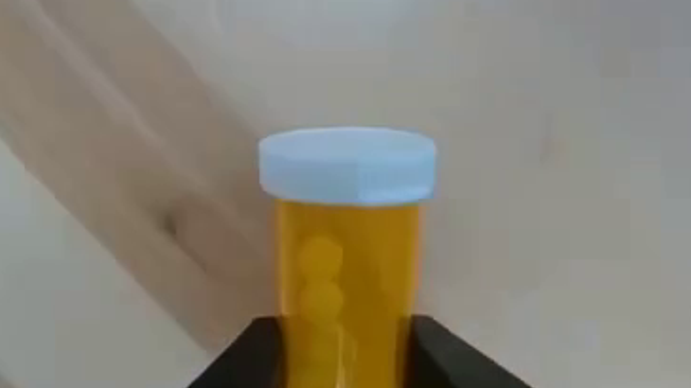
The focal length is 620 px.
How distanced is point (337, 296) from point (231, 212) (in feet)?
0.138

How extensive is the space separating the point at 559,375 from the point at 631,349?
0.059ft

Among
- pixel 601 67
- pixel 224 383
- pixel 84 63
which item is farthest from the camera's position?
pixel 601 67

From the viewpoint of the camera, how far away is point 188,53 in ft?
0.394

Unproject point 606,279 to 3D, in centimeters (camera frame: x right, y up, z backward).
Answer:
(5.8, -1.9, -14.3)

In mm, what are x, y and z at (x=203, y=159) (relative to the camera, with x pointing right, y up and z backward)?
(-29, 7, -123)

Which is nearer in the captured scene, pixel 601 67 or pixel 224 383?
pixel 224 383

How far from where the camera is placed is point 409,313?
99 mm

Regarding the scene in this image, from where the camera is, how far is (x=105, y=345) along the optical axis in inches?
4.83

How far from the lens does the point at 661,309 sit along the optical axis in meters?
0.147

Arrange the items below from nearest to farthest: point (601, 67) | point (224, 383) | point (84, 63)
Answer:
point (224, 383) < point (84, 63) < point (601, 67)

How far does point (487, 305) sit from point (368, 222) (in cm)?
6.0

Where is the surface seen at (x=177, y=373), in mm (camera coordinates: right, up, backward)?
(-36, -39, -126)

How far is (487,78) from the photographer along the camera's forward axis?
0.133m

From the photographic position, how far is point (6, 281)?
11.7cm

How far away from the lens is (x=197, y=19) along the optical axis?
0.394ft

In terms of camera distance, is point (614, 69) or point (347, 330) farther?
point (614, 69)

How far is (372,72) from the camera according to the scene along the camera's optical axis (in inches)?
5.04

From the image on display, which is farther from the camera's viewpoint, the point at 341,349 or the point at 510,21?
the point at 510,21

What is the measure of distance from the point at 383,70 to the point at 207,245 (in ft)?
0.167

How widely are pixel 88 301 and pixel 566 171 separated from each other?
106 mm

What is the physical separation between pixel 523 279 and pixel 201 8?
0.089m

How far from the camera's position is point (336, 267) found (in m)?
0.091
